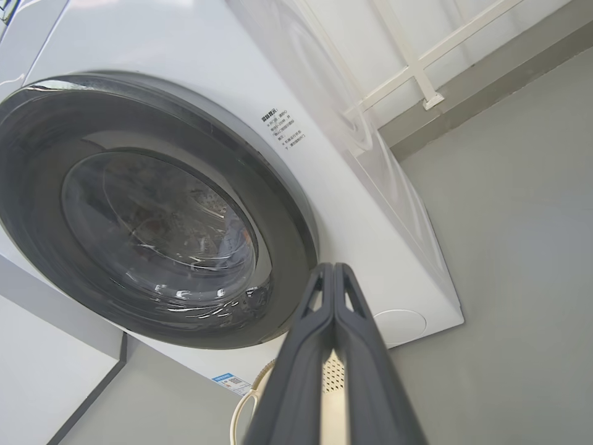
**What depth would a depth sensor at the camera report for the point at [217, 74], in m?**
0.315

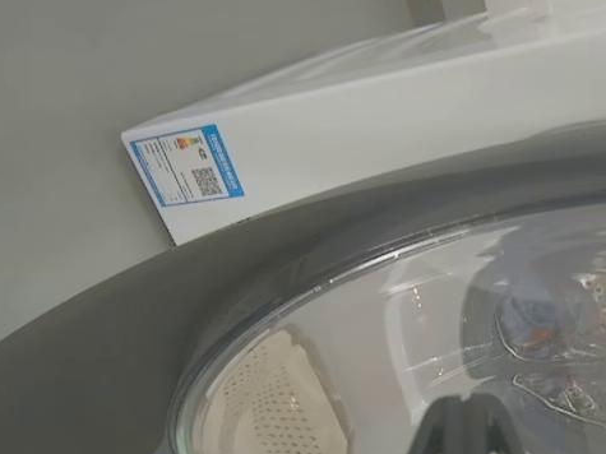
**What depth would a depth sensor at the camera report for the point at [528, 100], in m?**
0.452

